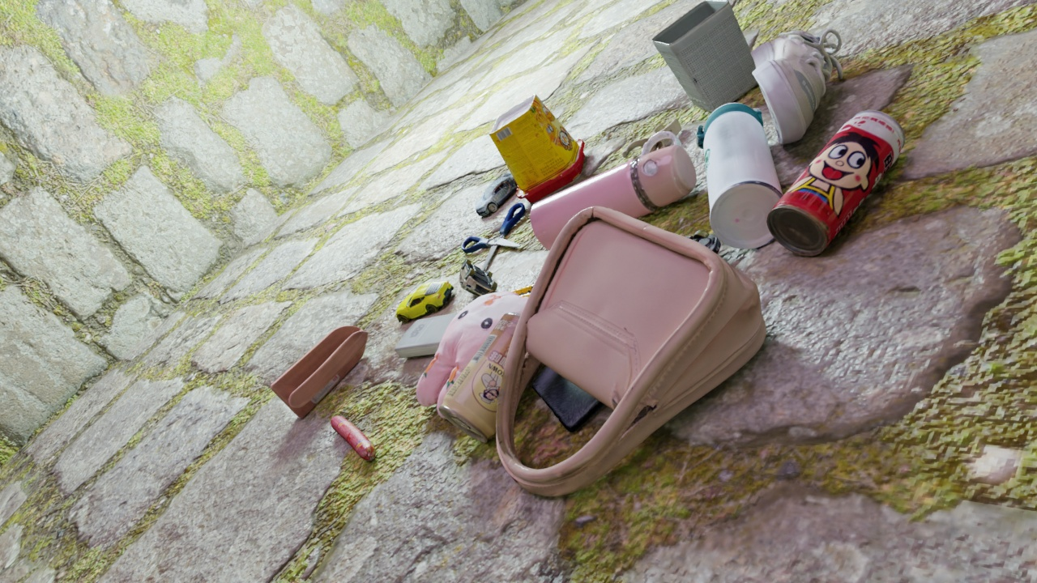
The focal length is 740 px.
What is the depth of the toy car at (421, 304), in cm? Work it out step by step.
Opposite edges: (396, 310), (453, 288)
Actual span ≈ 8.6 cm
Span in pixels = √((453 − 396)² + (310 − 288)²) = 61 px
Distance = focal length × actual span ÷ span in pixels = 740 × 8.6 ÷ 61 = 104.3 cm
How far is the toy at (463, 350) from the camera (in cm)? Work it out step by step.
Opposite edges: (529, 286), (422, 405)
Actual span ≈ 17.2 cm
Span in pixels = √((529 − 422)² + (405 − 286)²) = 160 px
Distance = focal length × actual span ÷ span in pixels = 740 × 17.2 ÷ 160 = 79.5 cm
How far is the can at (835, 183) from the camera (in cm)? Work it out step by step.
Opposite edges: (890, 116), (783, 247)
Actual span ≈ 14.2 cm
Span in pixels = √((890 − 783)² + (247 − 116)²) = 169 px
Distance = focal length × actual span ÷ span in pixels = 740 × 14.2 ÷ 169 = 62.2 cm
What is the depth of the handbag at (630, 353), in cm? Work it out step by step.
Opposite edges: (667, 230), (548, 497)
Actual span ≈ 23.6 cm
Span in pixels = √((667 − 548)² + (497 − 230)²) = 292 px
Distance = focal length × actual span ÷ span in pixels = 740 × 23.6 ÷ 292 = 59.8 cm
